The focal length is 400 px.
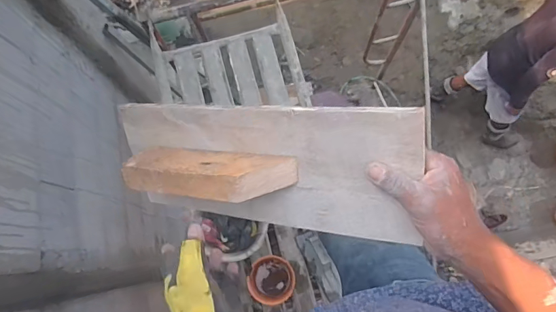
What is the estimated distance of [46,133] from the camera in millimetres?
1127

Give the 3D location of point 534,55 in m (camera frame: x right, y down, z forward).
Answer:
(1.304, -0.513, 2.049)

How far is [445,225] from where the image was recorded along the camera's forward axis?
0.376m

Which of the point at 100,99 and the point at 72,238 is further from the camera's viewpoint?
the point at 100,99

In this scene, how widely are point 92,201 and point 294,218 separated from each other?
107.5 cm

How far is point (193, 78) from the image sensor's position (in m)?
1.472

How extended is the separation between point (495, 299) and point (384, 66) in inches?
96.22

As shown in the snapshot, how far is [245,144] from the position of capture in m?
0.465

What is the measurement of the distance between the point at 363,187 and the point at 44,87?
1091 millimetres

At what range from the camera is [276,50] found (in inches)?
59.39

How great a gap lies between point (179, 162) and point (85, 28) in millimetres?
1309

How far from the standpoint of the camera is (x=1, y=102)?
970mm

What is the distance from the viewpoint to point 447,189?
383 millimetres

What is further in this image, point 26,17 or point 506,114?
point 506,114

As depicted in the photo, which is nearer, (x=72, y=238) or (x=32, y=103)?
(x=32, y=103)

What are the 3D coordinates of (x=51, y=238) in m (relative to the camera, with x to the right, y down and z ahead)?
(-0.617, 0.225, 1.097)

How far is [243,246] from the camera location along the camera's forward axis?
1.234 metres

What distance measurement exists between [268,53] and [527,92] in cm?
152.4

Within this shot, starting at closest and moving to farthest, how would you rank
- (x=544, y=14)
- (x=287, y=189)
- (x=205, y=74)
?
(x=287, y=189)
(x=205, y=74)
(x=544, y=14)

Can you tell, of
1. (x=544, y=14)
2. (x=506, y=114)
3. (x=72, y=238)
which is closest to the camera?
(x=72, y=238)

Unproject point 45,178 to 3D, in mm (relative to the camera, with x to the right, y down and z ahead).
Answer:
(-637, 60, 1104)

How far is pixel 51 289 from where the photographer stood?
109.2 cm

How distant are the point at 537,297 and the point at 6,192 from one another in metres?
1.051
